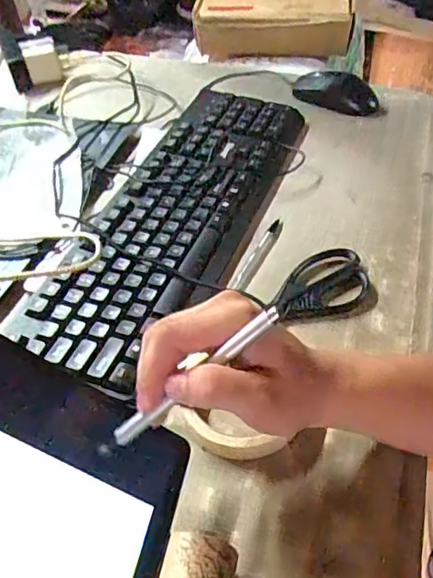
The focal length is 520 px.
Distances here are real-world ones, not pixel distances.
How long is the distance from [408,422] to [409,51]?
211.8 cm

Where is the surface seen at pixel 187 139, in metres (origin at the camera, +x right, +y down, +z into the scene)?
(-0.032, -0.170, 0.598)

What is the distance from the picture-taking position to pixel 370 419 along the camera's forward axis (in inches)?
12.18

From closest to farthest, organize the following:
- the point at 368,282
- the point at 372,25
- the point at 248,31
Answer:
the point at 368,282 → the point at 248,31 → the point at 372,25

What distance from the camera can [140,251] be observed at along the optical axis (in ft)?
1.56

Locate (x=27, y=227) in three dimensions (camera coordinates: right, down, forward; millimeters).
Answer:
(-190, -61, 529)

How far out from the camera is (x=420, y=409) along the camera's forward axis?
1.013 feet

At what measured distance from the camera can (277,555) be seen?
305 mm

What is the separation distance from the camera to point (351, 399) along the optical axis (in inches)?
11.75

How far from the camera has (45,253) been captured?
0.52m

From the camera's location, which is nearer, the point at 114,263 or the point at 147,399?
the point at 147,399

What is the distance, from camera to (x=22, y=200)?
55.8cm

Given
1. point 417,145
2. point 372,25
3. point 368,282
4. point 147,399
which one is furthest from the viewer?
point 372,25

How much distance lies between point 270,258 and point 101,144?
0.908ft

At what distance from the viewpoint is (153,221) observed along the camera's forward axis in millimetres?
501

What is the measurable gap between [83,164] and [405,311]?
0.39 m

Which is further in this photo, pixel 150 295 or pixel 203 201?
pixel 203 201

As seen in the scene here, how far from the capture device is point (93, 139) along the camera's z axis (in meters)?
0.64

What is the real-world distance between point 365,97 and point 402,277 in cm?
31.8

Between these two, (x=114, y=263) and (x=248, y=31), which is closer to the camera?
(x=114, y=263)

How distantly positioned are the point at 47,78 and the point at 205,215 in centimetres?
42.3

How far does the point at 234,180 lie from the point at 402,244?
0.18 m

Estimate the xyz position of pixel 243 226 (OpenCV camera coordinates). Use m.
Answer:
(0.028, -0.062, 0.520)
